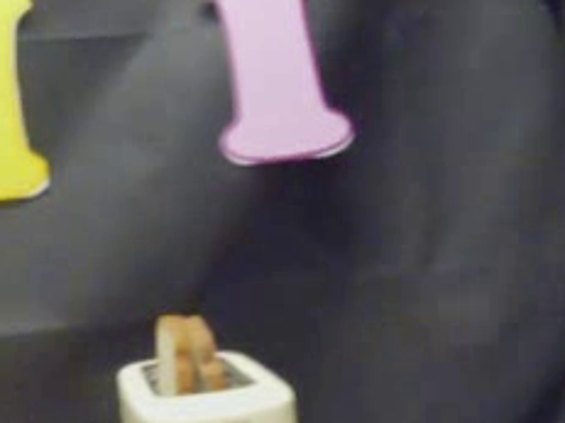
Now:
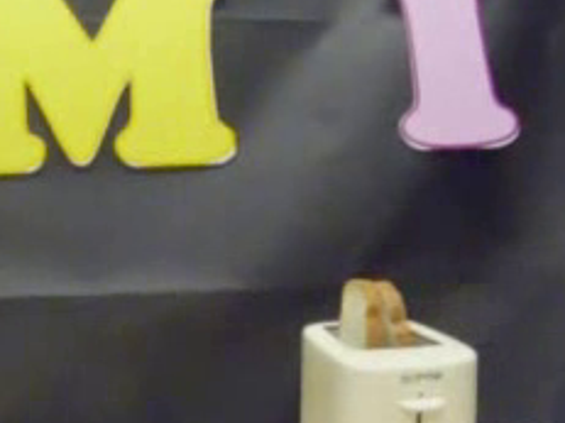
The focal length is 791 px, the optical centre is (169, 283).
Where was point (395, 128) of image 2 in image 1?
[216, 144]
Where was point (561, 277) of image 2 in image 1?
[409, 286]
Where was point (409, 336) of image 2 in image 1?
[225, 375]
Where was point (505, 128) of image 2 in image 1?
[336, 135]
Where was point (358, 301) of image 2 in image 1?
[169, 341]
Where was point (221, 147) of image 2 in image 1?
[32, 179]
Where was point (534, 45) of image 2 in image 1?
[368, 43]
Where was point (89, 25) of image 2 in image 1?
out of view
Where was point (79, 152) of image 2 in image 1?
out of view
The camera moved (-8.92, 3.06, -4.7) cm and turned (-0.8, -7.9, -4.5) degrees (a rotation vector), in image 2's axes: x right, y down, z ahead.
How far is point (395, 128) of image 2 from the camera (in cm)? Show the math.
Same point in image 1: (216, 144)
Lens distortion: too large to triangulate
Depth by eye ≈ 95.6 cm
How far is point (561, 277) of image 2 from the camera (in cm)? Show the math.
Same point in image 1: (409, 286)
Lens distortion: too large to triangulate
Depth by eye ≈ 98.2 cm
